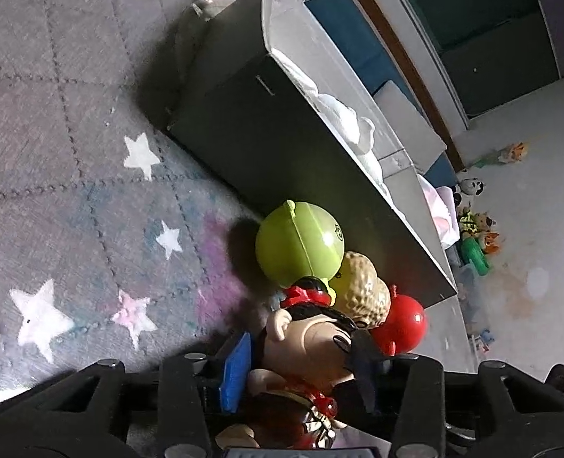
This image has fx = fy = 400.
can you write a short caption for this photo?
a gripper reaches in among colorful toys beside a grey box on a star-patterned quilted cover.
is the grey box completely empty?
no, there's some white fabric inside it.
camera to the point at [304, 356] distance pls
Use mm.
Approximately 143 millimetres
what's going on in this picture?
a black gripper is at a small figure with a red bow, next to round green and red toys and a grey box, with some plush toys in the background.
Which is farther out, the surface at [242, 79] or the surface at [54, 457]?
The surface at [242, 79]
